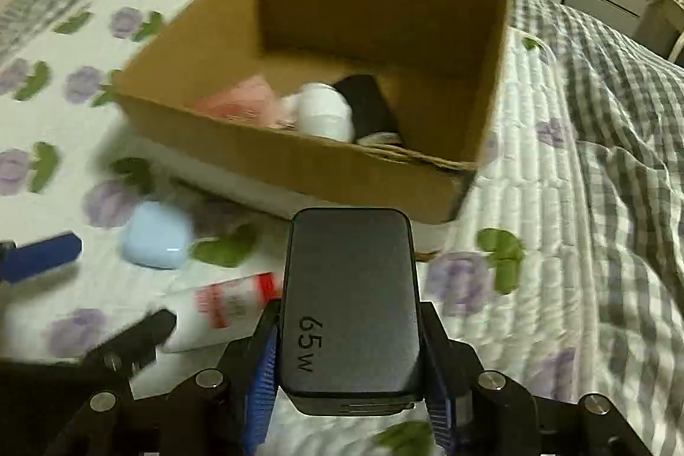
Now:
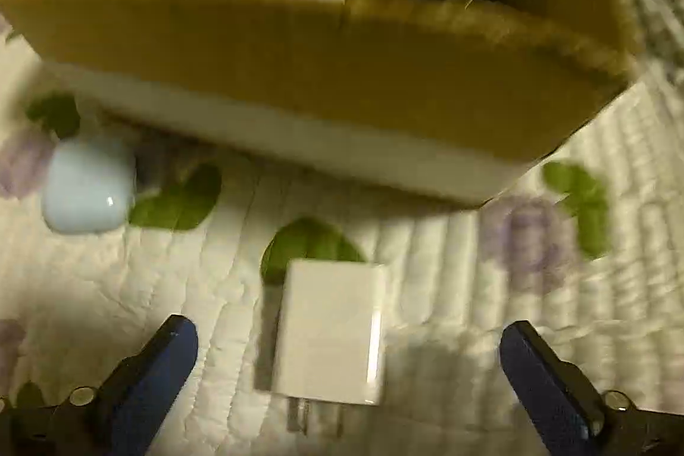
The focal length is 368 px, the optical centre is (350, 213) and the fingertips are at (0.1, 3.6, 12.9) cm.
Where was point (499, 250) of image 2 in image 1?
[439, 288]
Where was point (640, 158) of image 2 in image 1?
[552, 224]
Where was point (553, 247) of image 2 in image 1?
[477, 286]
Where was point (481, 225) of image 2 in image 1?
[429, 272]
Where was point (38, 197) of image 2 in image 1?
[120, 235]
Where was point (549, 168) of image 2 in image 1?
[483, 234]
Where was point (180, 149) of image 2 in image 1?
[230, 210]
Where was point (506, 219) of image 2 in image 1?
[446, 268]
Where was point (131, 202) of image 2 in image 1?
[192, 244]
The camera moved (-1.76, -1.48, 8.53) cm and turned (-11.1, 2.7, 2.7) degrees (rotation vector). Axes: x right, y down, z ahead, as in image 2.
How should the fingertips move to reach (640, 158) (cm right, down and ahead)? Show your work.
In image 1: (552, 224)
Lens distortion: too large to triangulate
Estimated depth ≈ 13.7 cm
Right of the camera ≈ 14.2 cm
Down from the camera ≈ -2.7 cm
From the fingertips = (right, down, depth) - fingertips = (14.2, -2.7, 13.7) - (0.1, 3.6, 12.9) = (14.1, -6.3, 0.8) cm
Between the fingers? no
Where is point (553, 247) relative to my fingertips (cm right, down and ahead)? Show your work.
In image 1: (477, 286)
Lens distortion: too large to triangulate
Estimated depth ≈ 13.9 cm
Right of the camera ≈ 8.7 cm
Down from the camera ≈ 1.5 cm
From the fingertips = (right, down, depth) - fingertips = (8.7, 1.5, 13.9) - (0.1, 3.6, 12.9) = (8.6, -2.1, 1.0) cm
Between the fingers? no
